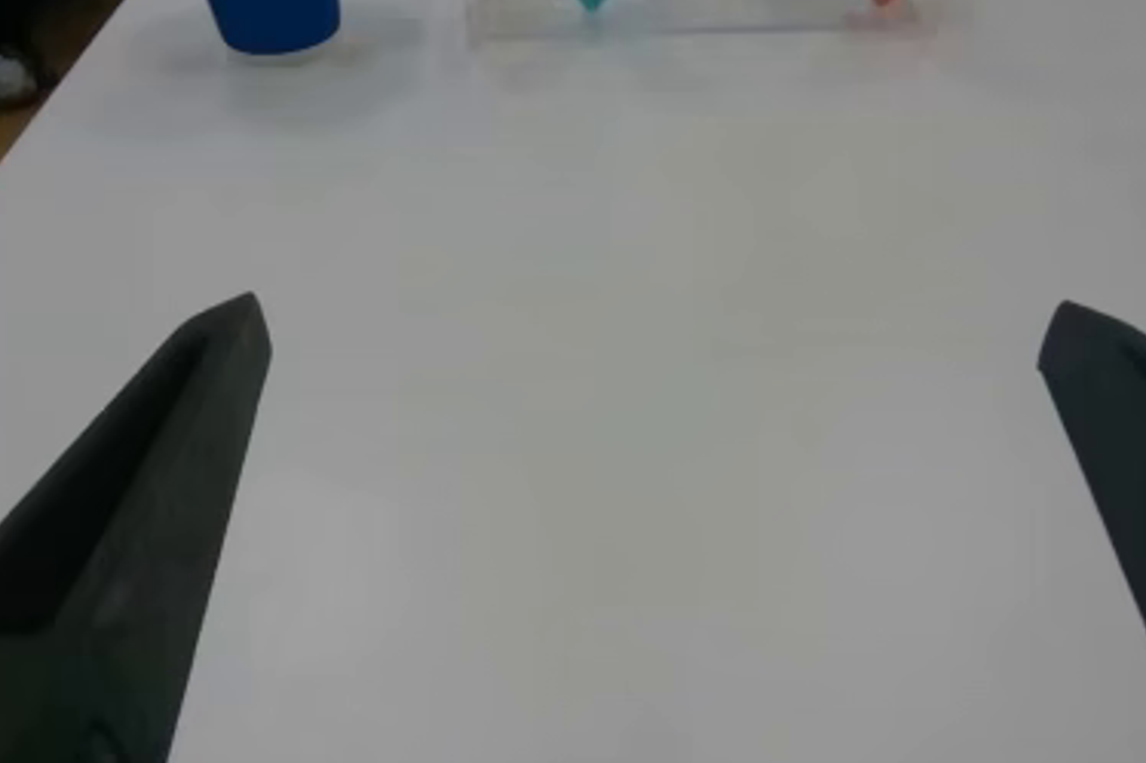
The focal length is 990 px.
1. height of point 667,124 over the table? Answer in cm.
~0 cm.
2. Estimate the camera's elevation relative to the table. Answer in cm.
~22 cm.
